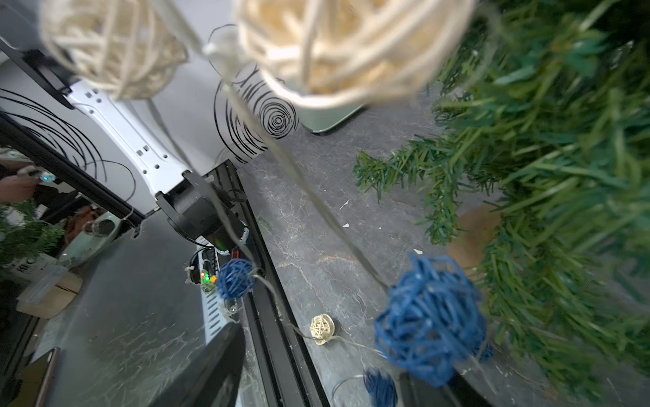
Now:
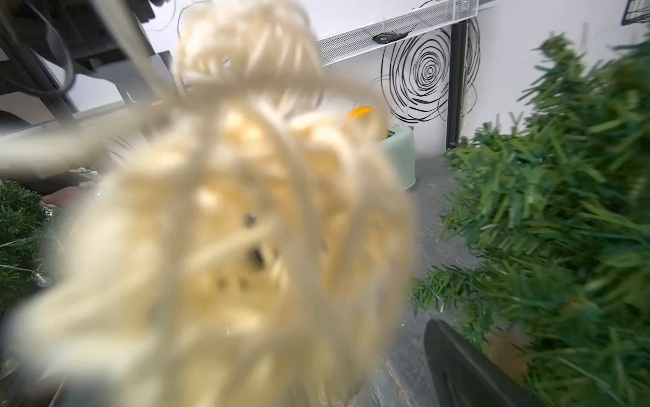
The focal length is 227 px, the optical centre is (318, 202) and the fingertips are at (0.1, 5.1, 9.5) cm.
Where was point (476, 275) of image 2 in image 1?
[443, 137]
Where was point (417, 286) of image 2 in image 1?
[377, 167]
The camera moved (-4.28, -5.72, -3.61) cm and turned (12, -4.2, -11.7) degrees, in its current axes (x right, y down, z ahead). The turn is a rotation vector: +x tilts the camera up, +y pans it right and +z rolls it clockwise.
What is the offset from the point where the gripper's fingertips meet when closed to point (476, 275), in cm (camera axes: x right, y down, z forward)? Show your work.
Same point in image 1: (443, 137)
Lens distortion: small, but non-square pixels can throw off triangulation
Depth ≈ 22.8 cm
Right of the camera ≈ 15.9 cm
Down from the camera ≈ 6.8 cm
Offset = (right, down, depth) - fingertips = (15.9, 6.8, 22.8) - (0.1, 5.1, 9.5) = (15.8, 1.7, 13.3) cm
Between the fingers? no
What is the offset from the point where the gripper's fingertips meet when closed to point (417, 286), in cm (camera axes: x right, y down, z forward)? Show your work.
Same point in image 1: (377, 167)
Lens distortion: small, but non-square pixels can throw off triangulation
Depth ≈ 23.7 cm
Right of the camera ≈ 10.3 cm
Down from the camera ≈ 8.2 cm
Offset = (right, down, depth) - fingertips = (10.3, 8.2, 23.7) - (0.1, 5.1, 9.5) = (10.2, 3.1, 14.2) cm
Between the fingers? no
